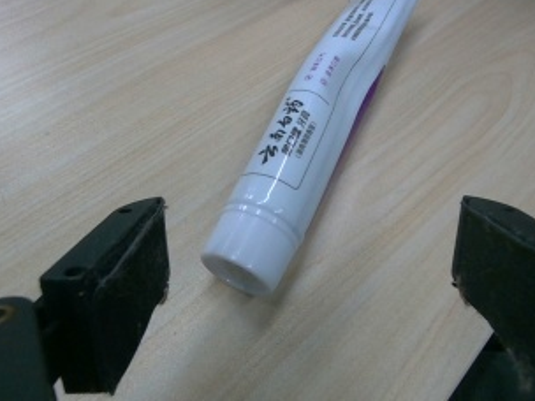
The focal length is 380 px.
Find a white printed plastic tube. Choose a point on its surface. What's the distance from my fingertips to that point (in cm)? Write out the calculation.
Where the fingertips would meet: pixel (314, 215), depth: about 11.4 cm
White printed plastic tube: pixel (277, 194), depth: about 12.5 cm
Ahead = object depth - fingertip depth = 12.5 - 11.4 = 1.1 cm
Right of the fingertips: about -1.1 cm
Down from the fingertips: about -0.6 cm
Straight-line distance = sqrt(ahead^2 + right^2 + down^2) = sqrt(1.1^2 + (-1.1)^2 + (-0.6)^2) = 1.7 cm
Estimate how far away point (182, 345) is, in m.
0.12
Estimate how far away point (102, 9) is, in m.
0.22
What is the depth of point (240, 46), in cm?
20.9
